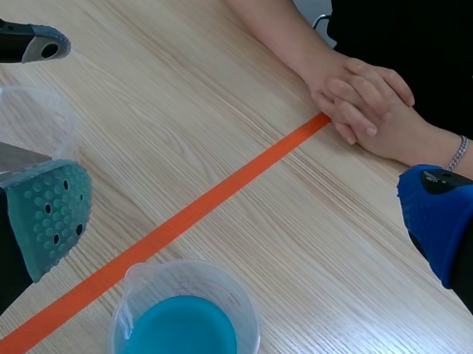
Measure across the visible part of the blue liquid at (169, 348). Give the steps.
Physical size ≈ 8.2 cm
Edge pixels: (125, 348), (236, 348)
Size in the image = 236 − 125 = 111 px
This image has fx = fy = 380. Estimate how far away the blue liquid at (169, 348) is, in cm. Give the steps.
Distance from the camera = focal length × physical size / size in the image = 380 × 8.2 / 111 = 28.1 cm
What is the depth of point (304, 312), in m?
0.350
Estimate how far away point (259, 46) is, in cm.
58.4
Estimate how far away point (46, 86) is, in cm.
43.8
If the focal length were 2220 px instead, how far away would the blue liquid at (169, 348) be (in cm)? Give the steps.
Distance from the camera = focal length × physical size / size in the image = 2220 × 8.2 / 111 = 164.0 cm
